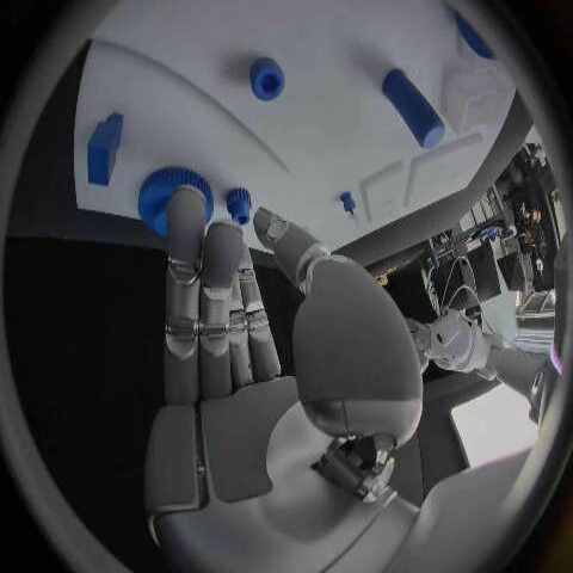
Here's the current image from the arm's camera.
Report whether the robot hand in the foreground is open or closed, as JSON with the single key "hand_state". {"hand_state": "open"}
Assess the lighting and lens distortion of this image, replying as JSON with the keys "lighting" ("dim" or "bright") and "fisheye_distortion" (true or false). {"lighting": "dim", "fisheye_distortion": true}
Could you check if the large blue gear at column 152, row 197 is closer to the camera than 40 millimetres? no
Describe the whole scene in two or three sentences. A grey humanoid robot hand with its fingers extended reaches toward a white surface holding several blue parts, including a large toothed gear, smaller round pieces, a cylinder and a blocky piece. The view is through a round fisheye lens with dark edges. On the right, a cluttered background with equipment and cables is visible.
